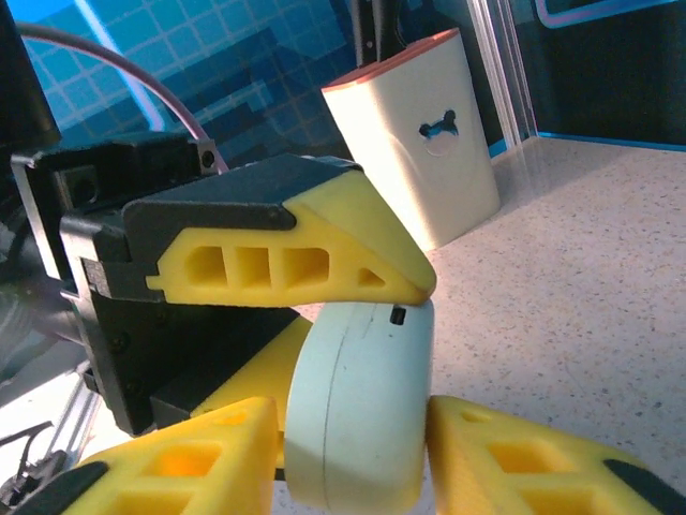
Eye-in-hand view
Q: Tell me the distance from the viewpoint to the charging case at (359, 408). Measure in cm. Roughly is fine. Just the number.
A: 8
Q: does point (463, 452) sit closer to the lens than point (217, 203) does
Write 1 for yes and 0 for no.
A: 1
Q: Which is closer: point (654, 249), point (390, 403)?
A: point (390, 403)
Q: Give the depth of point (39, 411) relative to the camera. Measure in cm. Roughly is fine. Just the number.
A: 57
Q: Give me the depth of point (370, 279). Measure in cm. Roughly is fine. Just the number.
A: 9
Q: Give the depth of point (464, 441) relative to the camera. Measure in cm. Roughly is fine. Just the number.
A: 7
